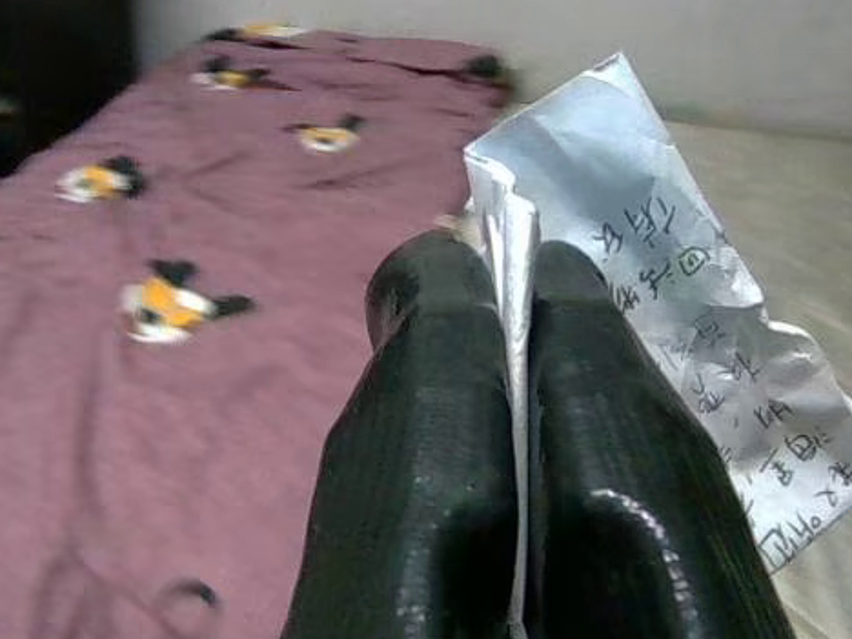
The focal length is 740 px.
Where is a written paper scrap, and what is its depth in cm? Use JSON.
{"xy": [588, 153], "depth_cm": 10.6}
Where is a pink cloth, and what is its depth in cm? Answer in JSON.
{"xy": [88, 470], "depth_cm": 53.6}
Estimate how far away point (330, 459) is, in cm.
6.4
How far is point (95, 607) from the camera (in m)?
0.422
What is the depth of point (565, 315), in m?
0.073
